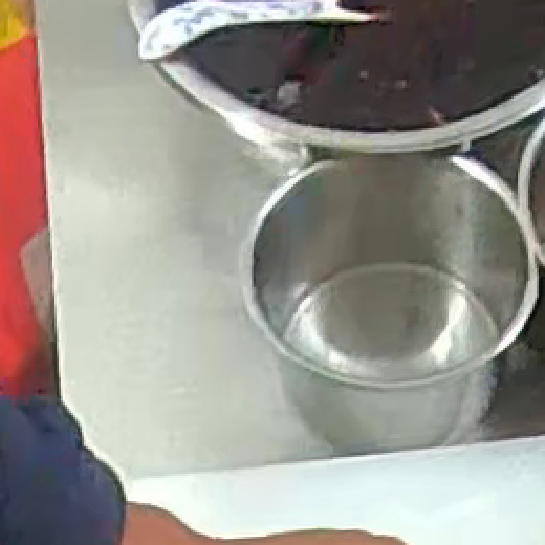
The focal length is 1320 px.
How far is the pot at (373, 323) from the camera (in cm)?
67.7
